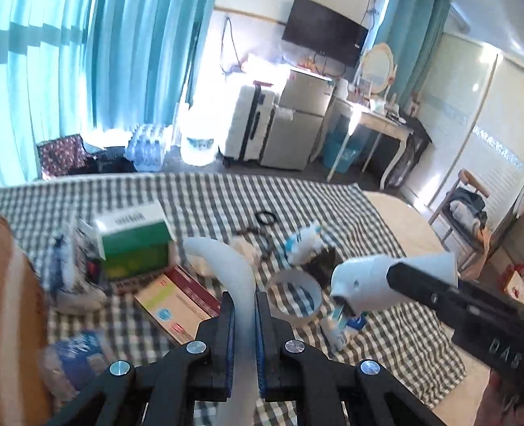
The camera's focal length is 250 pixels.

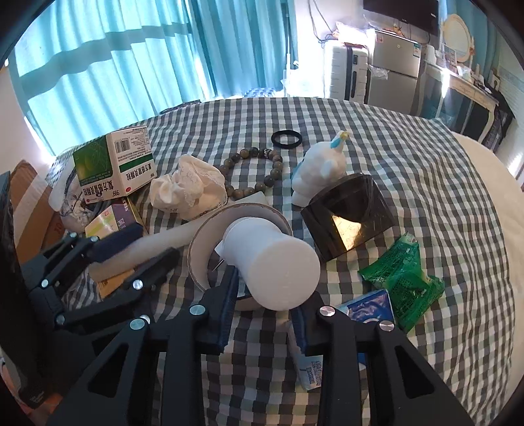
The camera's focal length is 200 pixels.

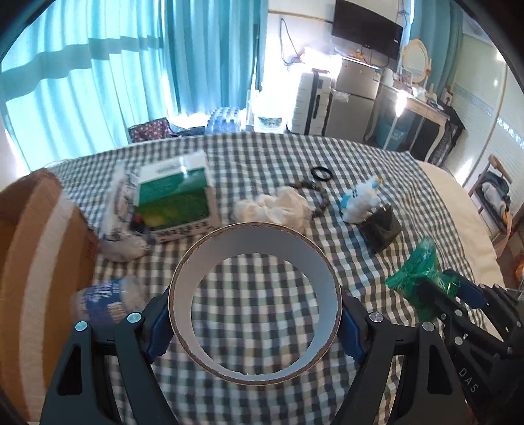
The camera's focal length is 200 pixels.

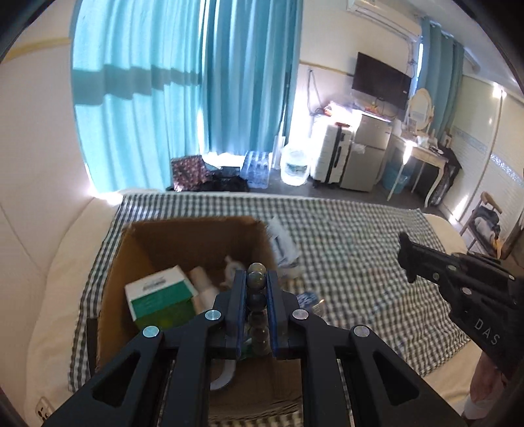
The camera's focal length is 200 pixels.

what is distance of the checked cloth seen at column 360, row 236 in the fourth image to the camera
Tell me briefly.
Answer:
Maybe 49.6 cm.
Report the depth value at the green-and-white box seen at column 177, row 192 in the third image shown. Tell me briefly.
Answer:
Maybe 19.9 cm.
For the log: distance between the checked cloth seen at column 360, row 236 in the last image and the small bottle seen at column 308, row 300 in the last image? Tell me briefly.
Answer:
Best guess: 28.8 cm.
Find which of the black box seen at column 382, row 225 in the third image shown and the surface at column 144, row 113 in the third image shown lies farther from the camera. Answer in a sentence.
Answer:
That would be the surface at column 144, row 113 in the third image shown.
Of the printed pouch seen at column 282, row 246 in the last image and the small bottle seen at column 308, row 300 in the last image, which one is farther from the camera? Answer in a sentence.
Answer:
My answer is the printed pouch.
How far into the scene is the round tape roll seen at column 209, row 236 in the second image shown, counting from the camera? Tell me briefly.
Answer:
Somewhere near 15.7 cm.
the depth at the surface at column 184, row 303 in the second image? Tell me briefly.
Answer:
Roughly 15.1 cm.
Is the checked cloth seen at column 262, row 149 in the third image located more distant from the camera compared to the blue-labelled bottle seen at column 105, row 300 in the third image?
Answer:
Yes
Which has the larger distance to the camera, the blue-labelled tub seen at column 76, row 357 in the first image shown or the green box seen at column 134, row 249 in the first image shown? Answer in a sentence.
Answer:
I'd go with the green box.
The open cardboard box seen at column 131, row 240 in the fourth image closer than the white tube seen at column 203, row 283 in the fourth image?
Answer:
Yes
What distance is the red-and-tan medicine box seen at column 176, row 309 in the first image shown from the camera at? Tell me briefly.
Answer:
25.1 cm, roughly.
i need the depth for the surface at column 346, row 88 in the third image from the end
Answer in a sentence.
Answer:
Its depth is about 109.6 cm.
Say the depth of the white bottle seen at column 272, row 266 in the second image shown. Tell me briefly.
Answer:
7.9 cm, roughly.
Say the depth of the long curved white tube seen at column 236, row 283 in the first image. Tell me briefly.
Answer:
Depth: 11.0 cm.
